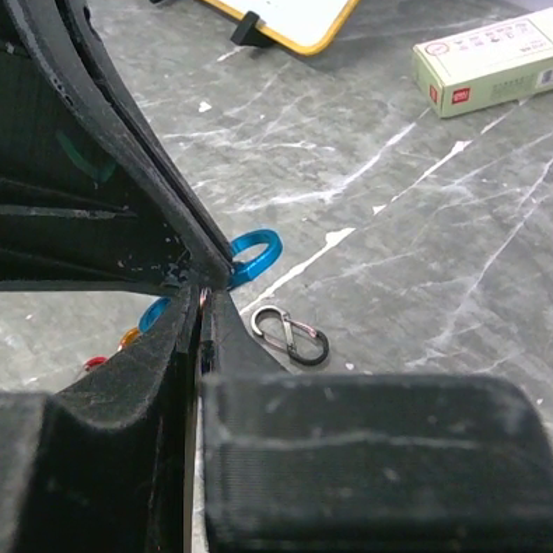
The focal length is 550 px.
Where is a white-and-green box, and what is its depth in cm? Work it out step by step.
Pixel: (518, 58)
Edges: (495, 24), (515, 98)
Span in the image = √((515 - 495)² + (98 - 24)²) = 77 px
Actual span ≈ 5.9 cm
Distance = focal length × actual span / span in the image = 550 × 5.9 / 77 = 42.1 cm
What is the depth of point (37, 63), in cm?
11.2
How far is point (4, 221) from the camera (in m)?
0.141
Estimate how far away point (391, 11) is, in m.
0.516
